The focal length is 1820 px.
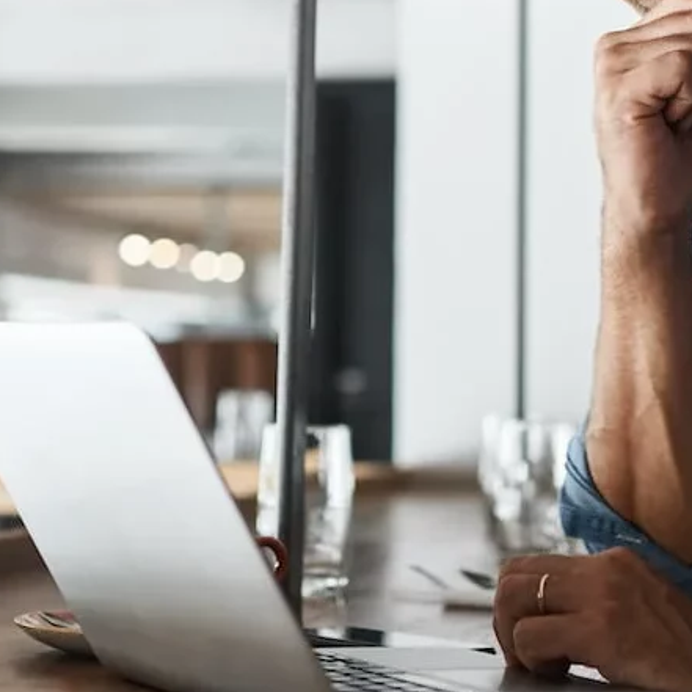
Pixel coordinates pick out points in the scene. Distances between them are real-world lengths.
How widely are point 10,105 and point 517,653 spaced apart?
18.4 ft

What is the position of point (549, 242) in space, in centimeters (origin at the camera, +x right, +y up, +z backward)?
(54, 27, -474)

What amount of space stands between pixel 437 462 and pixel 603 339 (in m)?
3.28

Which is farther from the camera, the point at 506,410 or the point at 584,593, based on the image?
the point at 506,410

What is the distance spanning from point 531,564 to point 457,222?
374cm

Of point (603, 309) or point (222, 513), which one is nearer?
point (222, 513)

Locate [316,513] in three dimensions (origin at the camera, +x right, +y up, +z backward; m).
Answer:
(-0.03, -0.18, -1.93)

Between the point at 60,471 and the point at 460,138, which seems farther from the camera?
the point at 460,138

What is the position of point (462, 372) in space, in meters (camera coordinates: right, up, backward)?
(0.31, -0.07, -4.85)

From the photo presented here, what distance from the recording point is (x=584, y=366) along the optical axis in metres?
4.71

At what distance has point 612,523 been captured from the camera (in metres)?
1.52

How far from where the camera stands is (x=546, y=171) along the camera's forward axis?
187 inches

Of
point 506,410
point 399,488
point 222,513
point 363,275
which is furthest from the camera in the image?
point 363,275

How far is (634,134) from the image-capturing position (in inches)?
60.8

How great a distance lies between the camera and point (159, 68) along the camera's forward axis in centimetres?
620

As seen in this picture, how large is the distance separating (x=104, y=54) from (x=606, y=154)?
489 centimetres

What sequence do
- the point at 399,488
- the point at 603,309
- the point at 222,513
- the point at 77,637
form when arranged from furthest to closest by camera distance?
the point at 399,488, the point at 603,309, the point at 77,637, the point at 222,513

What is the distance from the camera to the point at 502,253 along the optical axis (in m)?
4.83

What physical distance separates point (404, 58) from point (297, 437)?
133 inches

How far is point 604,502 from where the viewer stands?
1533 millimetres

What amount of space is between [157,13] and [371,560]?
164 inches

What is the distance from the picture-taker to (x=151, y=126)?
6.39 meters

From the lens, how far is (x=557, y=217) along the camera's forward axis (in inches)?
187
